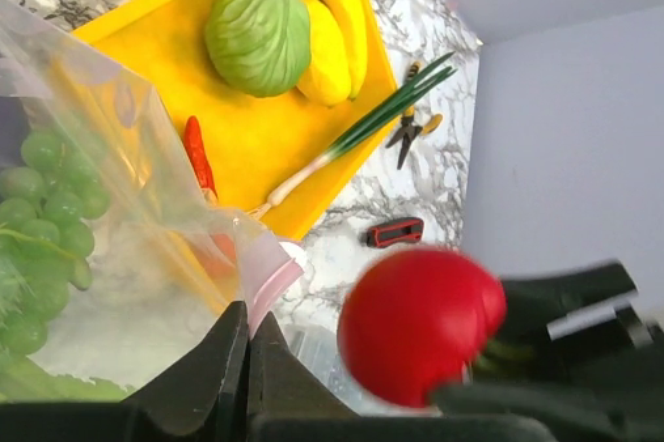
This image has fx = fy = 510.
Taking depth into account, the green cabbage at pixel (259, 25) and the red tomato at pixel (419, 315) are 29.7 cm apart.
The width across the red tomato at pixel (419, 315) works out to 6.3 cm.
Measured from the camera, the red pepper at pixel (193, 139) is 44.7 cm away.
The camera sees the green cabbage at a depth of 41.7 cm.
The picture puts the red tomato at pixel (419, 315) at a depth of 22.6 cm.
